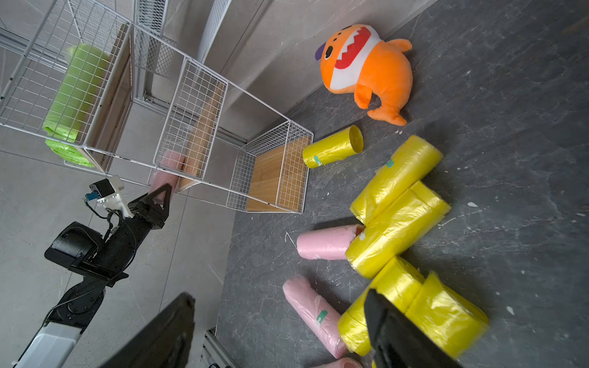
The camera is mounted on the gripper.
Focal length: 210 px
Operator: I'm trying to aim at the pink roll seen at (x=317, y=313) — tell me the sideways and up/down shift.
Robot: right 5.4 cm, down 24.0 cm
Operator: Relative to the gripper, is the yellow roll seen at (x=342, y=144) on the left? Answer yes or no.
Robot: no
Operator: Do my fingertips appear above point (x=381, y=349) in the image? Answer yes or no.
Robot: yes
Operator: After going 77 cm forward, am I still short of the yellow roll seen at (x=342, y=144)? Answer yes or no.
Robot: no
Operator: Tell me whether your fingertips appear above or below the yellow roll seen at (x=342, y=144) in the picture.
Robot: below
